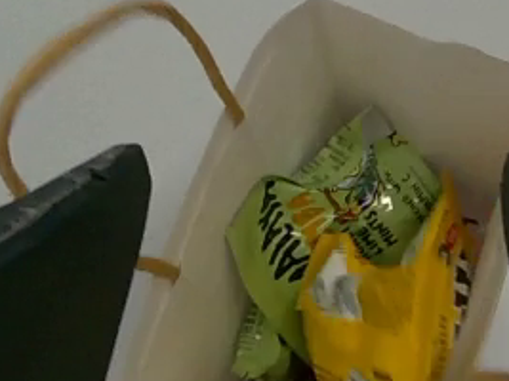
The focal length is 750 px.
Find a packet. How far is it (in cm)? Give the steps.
Pixel: (368, 187)
Edges: (253, 301), (405, 140)
Size in pixels = sqrt((405 - 253)^2 + (301 - 140)^2) = 221 px
Physical size ≈ 8.7 cm
Depth = focal length * physical size / size in pixels = 750 * 8.7 / 221 = 29.5 cm
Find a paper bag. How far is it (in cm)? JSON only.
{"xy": [326, 63], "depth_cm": 28.1}
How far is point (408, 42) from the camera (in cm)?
26.3
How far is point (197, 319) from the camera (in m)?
0.256
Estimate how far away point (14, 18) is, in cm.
51.8
